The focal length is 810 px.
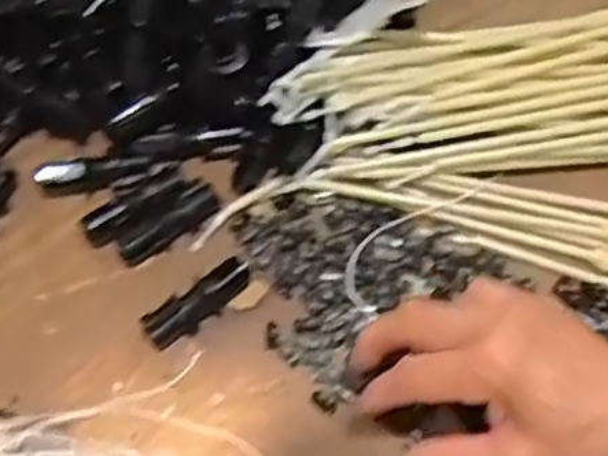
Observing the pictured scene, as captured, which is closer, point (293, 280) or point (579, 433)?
point (579, 433)

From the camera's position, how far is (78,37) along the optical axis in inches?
18.87

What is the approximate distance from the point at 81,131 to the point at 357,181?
0.17 meters

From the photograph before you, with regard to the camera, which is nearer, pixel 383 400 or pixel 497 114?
pixel 383 400

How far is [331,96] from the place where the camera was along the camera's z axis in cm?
48.5

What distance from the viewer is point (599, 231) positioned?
474 mm

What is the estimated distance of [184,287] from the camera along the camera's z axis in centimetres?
45.0

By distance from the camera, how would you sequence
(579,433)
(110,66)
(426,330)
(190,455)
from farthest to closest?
(110,66) → (190,455) → (426,330) → (579,433)

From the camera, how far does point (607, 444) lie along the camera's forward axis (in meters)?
0.33

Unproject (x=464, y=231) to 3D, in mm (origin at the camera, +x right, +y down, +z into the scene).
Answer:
(95, 2, 478)

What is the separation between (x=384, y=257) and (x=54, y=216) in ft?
0.66

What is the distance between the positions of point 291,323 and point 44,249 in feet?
0.51

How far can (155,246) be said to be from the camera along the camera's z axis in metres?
0.47

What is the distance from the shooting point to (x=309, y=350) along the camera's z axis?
451mm

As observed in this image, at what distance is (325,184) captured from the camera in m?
0.48

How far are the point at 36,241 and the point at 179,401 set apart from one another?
132 millimetres

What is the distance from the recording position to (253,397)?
44.1 centimetres

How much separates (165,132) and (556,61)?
23.9 centimetres

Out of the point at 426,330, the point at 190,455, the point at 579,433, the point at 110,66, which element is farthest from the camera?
the point at 110,66

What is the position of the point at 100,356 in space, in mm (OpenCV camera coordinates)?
(-115, 72, 452)

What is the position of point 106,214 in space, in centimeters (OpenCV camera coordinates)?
(-11.5, -0.8, 46.4)

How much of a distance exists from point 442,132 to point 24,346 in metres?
0.27
